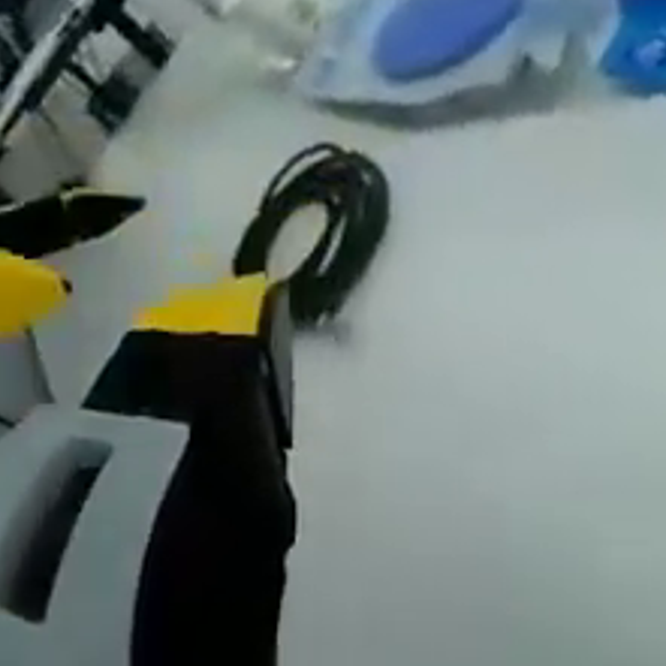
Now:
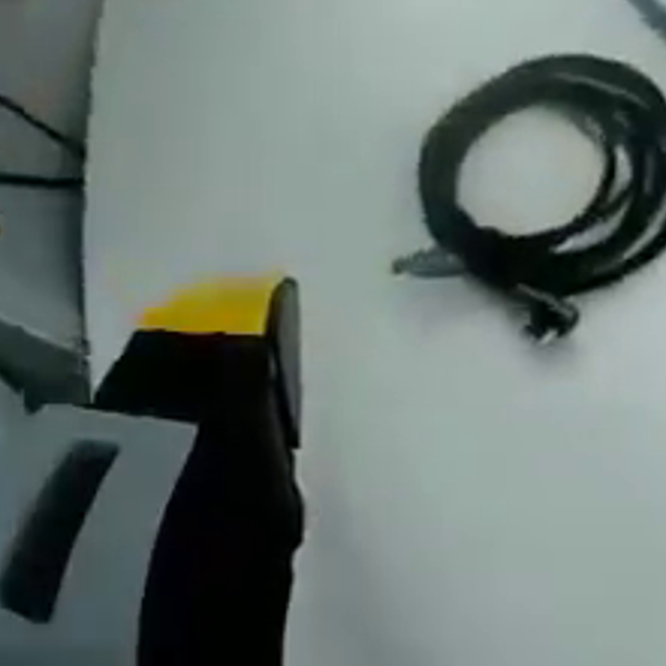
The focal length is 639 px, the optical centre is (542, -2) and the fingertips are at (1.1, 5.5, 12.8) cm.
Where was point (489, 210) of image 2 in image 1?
[279, 272]
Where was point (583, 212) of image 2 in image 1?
[322, 242]
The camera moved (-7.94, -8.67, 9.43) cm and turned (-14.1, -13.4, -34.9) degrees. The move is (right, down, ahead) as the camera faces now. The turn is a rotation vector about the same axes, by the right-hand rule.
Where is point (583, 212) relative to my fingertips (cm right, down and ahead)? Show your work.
Same point in image 1: (322, 242)
Lens distortion: noticeable, but triangulation still works here
Without the rotation = (322, 242) rotated by (14.1, 13.4, 34.9) degrees = (432, -36)
Parallax in y = -36 - 212 = -248 px
Pixels from centre = -36 - (-2) = -34 px
Depth = (focal length × move down - pixels from centre × move ahead) / parallax = (639 × (-8.67) - (-34) × 9.43) / (-248) = (-5540.13 - (-320.62)) / (-248) = -5219.51 / (-248) = 21.0 cm
Right of the camera ≈ 1.4 cm
Down from the camera ≈ 7.4 cm
Offset = (right, down, depth) - fingertips = (1.4, 7.4, 21.0) - (1.1, 5.5, 12.8) = (0.3, 1.9, 8.2) cm
Between the fingers? no
